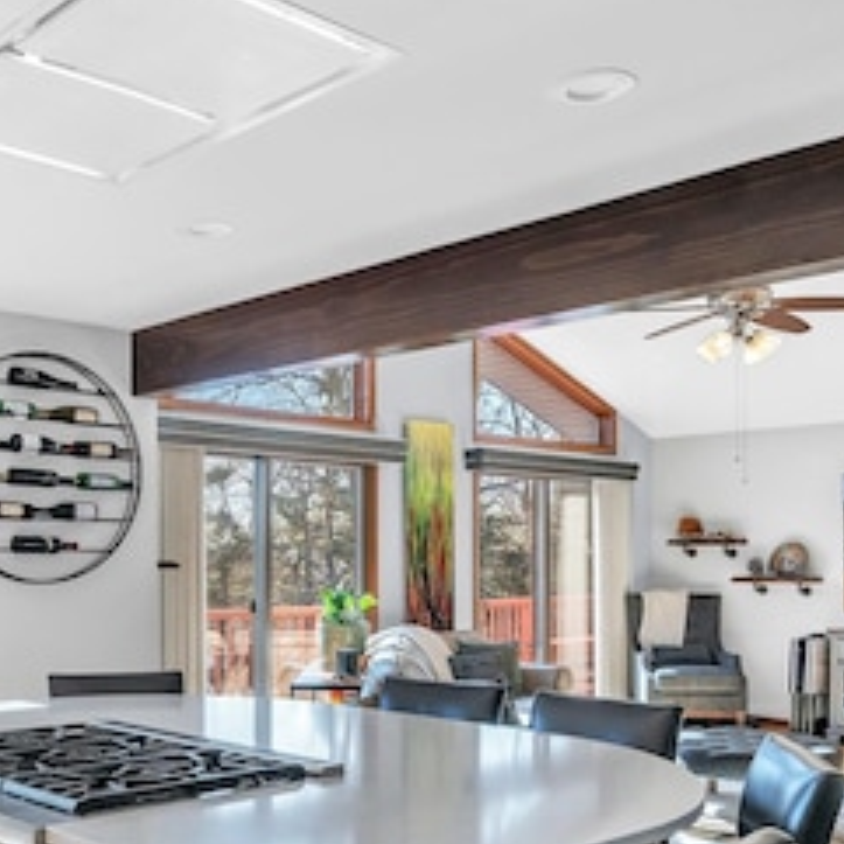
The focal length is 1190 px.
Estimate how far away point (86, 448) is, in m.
4.992
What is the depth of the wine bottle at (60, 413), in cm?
493.4
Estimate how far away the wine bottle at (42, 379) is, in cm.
484.8
